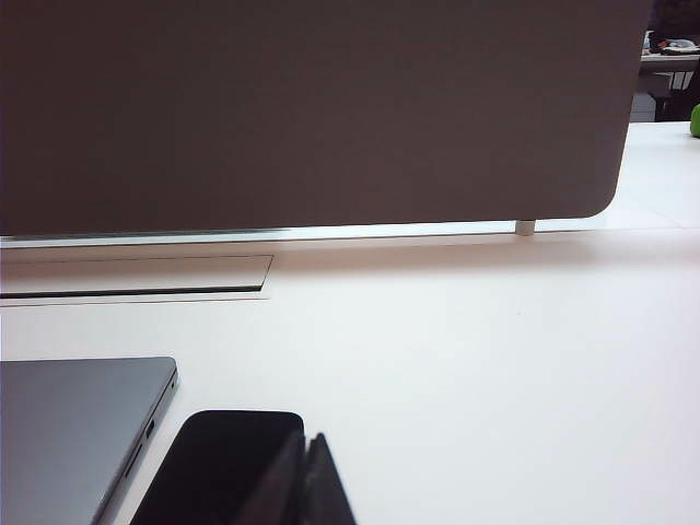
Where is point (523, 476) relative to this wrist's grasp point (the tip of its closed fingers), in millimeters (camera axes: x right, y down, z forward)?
(108, 91, 201)

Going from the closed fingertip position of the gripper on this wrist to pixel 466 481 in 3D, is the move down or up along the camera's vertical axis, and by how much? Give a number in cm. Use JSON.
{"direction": "down", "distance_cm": 9.3}

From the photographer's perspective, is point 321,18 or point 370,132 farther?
point 370,132

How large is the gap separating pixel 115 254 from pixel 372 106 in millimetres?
367

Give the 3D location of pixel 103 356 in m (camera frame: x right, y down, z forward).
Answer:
(-0.215, 0.081, 0.425)

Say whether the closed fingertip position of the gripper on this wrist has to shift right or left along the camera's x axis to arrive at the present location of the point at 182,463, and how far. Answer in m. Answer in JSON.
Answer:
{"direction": "left", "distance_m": 0.096}

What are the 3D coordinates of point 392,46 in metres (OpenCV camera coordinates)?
(0.037, -0.224, 0.522)

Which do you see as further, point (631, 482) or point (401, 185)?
point (401, 185)

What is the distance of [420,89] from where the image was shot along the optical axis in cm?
54.4

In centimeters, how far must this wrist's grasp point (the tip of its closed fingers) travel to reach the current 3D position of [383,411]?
26.5

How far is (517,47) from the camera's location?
524mm

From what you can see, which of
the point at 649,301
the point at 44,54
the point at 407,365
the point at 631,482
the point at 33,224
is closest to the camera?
the point at 631,482

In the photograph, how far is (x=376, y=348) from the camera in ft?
1.381

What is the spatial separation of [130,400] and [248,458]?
0.100m

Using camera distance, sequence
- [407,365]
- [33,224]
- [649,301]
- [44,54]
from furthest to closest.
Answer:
[33,224] > [44,54] > [649,301] > [407,365]

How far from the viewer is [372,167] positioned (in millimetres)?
589

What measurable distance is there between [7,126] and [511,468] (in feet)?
2.028

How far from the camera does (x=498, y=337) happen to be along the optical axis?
0.431 meters

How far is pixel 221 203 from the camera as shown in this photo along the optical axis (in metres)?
0.612

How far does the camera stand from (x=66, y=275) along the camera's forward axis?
573mm

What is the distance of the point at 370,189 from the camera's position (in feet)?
1.977

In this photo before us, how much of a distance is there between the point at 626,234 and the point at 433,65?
0.330 metres

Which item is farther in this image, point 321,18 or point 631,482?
point 321,18

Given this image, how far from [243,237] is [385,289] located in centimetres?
23.6

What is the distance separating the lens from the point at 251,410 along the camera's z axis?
1.119 feet

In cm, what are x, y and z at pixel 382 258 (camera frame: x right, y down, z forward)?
(3.1, -0.3, 58.9)

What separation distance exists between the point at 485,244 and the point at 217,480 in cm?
43.5
